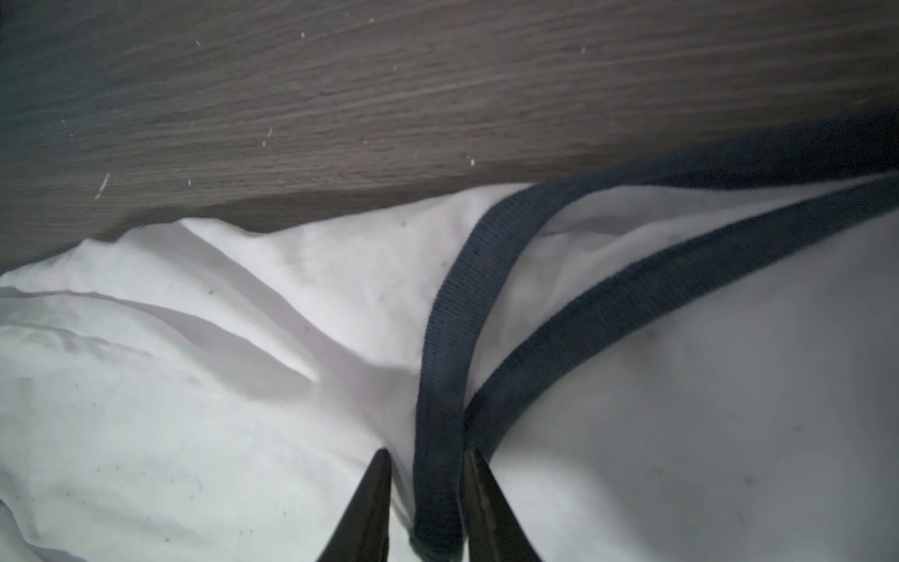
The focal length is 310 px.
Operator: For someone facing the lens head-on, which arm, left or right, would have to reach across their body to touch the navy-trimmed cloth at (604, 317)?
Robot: Right
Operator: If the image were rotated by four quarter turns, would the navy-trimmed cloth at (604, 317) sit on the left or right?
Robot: Right
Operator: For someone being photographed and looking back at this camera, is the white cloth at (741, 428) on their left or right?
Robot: Left
